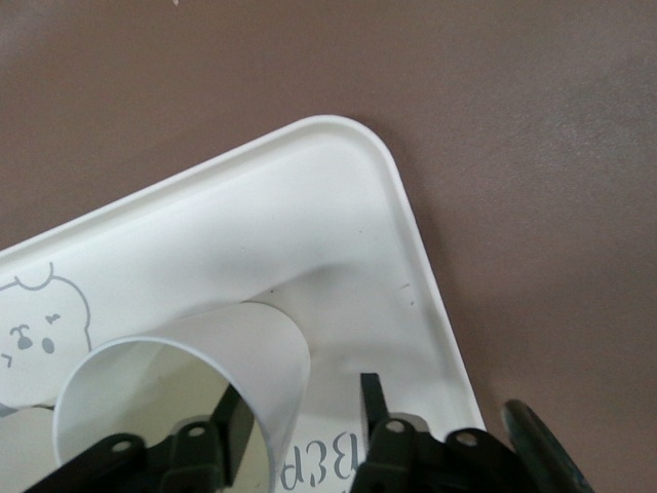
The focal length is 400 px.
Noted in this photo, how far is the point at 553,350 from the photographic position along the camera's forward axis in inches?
6.93

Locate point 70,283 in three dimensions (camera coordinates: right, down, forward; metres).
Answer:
(-0.147, 0.020, 0.223)

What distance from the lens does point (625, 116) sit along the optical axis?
0.160m

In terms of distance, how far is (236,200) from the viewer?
0.643 feet

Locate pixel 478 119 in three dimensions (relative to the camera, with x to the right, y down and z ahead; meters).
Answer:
(0.064, -0.056, 0.172)

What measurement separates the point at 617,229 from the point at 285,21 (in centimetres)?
17.3

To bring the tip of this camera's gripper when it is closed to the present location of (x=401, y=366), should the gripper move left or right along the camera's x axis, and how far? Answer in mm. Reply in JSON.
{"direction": "right", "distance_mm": 44}

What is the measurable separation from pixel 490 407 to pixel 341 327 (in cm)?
7.9

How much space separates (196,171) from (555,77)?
6.49 inches

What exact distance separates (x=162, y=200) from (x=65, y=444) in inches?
4.55

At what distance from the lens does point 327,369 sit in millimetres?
196

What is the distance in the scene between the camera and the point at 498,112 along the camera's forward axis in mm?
170

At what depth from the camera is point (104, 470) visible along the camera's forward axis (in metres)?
0.098

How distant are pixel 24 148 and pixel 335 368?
0.211m

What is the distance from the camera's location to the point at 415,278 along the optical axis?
7.18 inches

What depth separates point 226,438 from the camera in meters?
0.124

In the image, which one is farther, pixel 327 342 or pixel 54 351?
pixel 54 351

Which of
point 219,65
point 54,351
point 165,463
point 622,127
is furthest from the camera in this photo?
point 54,351

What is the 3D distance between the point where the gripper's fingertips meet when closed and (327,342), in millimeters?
35

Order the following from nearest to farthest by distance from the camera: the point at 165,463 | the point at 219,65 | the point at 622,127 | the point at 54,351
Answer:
the point at 165,463, the point at 622,127, the point at 219,65, the point at 54,351

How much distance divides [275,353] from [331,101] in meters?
0.115

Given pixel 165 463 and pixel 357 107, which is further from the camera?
pixel 357 107

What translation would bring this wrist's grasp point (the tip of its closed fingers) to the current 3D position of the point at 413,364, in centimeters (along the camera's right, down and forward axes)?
(5.0, -0.5, 2.3)

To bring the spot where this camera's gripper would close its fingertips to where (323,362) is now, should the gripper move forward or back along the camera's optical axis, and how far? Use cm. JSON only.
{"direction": "forward", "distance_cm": 3.2}

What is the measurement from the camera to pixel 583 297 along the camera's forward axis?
171 mm

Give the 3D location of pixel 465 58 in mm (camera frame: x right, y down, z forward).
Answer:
(58, -82, 170)
